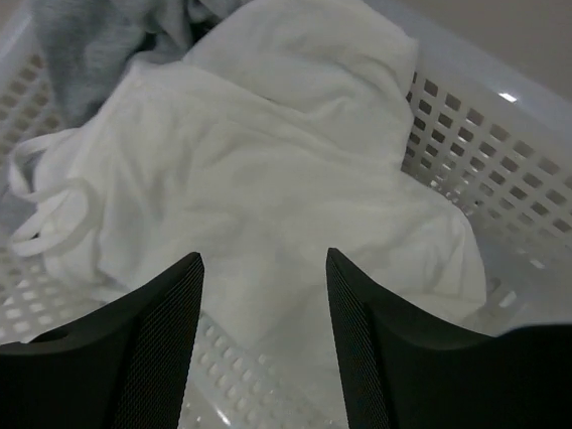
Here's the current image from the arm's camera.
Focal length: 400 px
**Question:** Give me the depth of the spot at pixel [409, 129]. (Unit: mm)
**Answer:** 183mm.

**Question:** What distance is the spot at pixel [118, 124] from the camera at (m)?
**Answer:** 0.196m.

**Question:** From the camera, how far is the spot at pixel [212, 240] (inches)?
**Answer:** 8.7in.

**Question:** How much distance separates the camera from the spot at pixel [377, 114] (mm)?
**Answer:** 176mm.

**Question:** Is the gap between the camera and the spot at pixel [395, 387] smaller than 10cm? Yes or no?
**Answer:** Yes.

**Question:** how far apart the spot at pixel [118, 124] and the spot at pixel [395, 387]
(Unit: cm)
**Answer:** 18.2cm.

